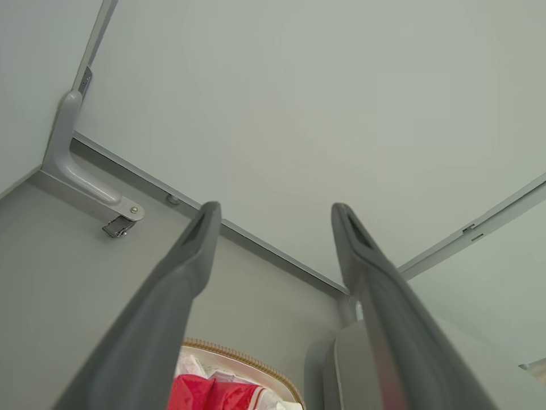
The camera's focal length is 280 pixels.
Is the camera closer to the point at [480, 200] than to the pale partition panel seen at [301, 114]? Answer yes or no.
No.
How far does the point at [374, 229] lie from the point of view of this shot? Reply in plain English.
It's 78.1 centimeters away.
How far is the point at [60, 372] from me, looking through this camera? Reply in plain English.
Estimated at 41.5 centimeters.
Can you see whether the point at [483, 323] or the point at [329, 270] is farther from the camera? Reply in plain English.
The point at [483, 323] is further.
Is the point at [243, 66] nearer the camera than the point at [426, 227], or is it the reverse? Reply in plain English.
Pretty sure it's the point at [243, 66].
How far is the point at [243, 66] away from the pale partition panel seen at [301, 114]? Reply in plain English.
roughly 15.4 centimeters
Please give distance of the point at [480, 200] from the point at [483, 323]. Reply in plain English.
I'd say 63.7 centimeters.
